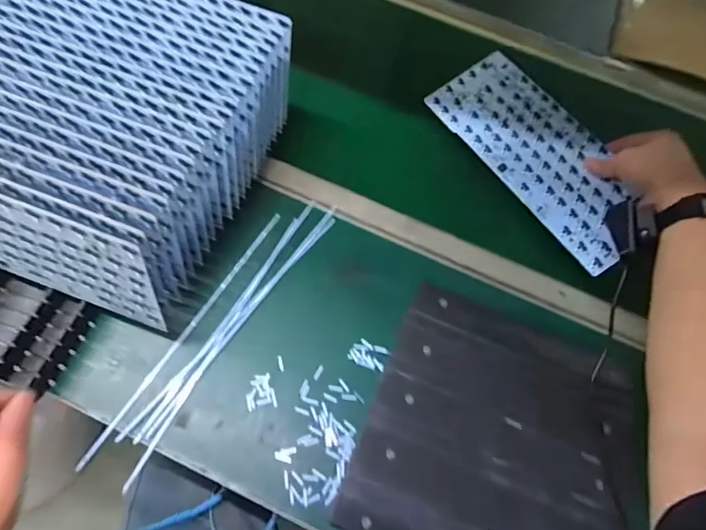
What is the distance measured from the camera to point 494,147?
0.55 metres

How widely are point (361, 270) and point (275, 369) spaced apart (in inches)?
5.51

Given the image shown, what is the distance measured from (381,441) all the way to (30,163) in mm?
382

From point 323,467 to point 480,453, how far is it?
14.6 centimetres

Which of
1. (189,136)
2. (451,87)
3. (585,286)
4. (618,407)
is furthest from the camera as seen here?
(451,87)

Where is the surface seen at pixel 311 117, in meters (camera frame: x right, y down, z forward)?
(-0.065, -0.232, 0.696)

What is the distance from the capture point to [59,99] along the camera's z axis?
15.25 inches

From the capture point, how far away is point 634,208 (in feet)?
1.39

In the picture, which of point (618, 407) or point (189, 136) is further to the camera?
point (618, 407)

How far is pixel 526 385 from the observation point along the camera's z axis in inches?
17.10

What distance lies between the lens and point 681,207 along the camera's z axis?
1.299 feet

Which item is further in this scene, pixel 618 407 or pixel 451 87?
pixel 451 87

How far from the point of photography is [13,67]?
39.6 cm

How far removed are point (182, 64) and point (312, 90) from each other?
0.31 meters

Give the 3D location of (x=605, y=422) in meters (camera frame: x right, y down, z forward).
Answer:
(0.245, 0.153, 0.431)

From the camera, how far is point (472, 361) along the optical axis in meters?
0.45

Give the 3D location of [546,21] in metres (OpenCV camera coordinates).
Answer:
(0.367, -0.462, 0.839)

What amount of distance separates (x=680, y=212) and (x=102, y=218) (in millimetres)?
484

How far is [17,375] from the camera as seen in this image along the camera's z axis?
16.10 inches

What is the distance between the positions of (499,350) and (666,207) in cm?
20.1

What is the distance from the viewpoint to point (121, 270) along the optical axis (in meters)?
0.35

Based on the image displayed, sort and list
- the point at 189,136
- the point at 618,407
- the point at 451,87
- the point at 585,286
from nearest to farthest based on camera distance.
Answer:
the point at 189,136
the point at 618,407
the point at 585,286
the point at 451,87

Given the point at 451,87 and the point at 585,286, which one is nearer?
the point at 585,286
